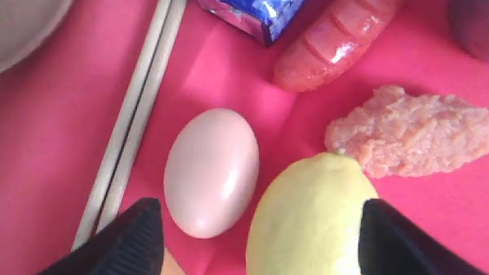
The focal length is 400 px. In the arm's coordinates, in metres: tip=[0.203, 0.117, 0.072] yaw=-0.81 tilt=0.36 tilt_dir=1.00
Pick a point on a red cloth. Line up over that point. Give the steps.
Red cloth: at (60, 98)
Spot straight below the gripper: (270, 197)
Offset right in the picture ≈ -0.112 m
Offset up in the picture ≈ 0.040 m
Picture right, in the arm's axes = (cos(yaw), sin(yaw)) = (cos(-0.81), sin(-0.81)) = (0.689, -0.724)
Picture up, in the arm's axes = (-sin(yaw), cos(yaw)) = (0.724, 0.689)
Move = offset right × picture right + offset up × picture up = -0.112 × (0.689, -0.724) + 0.040 × (0.724, 0.689) = (-0.048, 0.109) m
Target = tip + move = (0.203, 0.117) + (-0.048, 0.109) = (0.155, 0.226) m
Length of the move = √((-0.048)² + 0.109²) = 0.119 m
Lined up before moving (within 0.02 m)? 0.119 ≥ 0.02, so no
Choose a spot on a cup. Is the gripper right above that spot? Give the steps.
Cup: at (485, 8)
Spot straight below the gripper: (270, 197)
Offset right in the picture ≈ 0.082 m
Offset up in the picture ≈ 0.077 m
Picture right, in the arm's axes = (cos(yaw), sin(yaw)) = (cos(-0.81), sin(-0.81)) = (0.689, -0.724)
Picture up, in the arm's axes = (-sin(yaw), cos(yaw)) = (0.724, 0.689)
Move = offset right × picture right + offset up × picture up = 0.082 × (0.689, -0.724) + 0.077 × (0.724, 0.689) = (0.112, -0.006) m
Target = tip + move = (0.203, 0.117) + (0.112, -0.006) = (0.315, 0.111) m
Length of the move = √(0.112² + (-0.006)²) = 0.112 m
Lined up (within 0.02 m)? 0.112 ≥ 0.02, so no
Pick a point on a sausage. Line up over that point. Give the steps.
Sausage: at (369, 1)
Spot straight below the gripper: (270, 197)
Offset right in the picture ≈ 0.042 m
Offset up in the picture ≈ 0.086 m
Picture right, in the arm's axes = (cos(yaw), sin(yaw)) = (cos(-0.81), sin(-0.81)) = (0.689, -0.724)
Picture up, in the arm's axes = (-sin(yaw), cos(yaw)) = (0.724, 0.689)
Move = offset right × picture right + offset up × picture up = 0.042 × (0.689, -0.724) + 0.086 × (0.724, 0.689) = (0.091, 0.029) m
Target = tip + move = (0.203, 0.117) + (0.091, 0.029) = (0.294, 0.146) m
Length of the move = √(0.091² + 0.029²) = 0.096 m
Lined up before moving (within 0.02 m)? 0.096 ≥ 0.02, so no
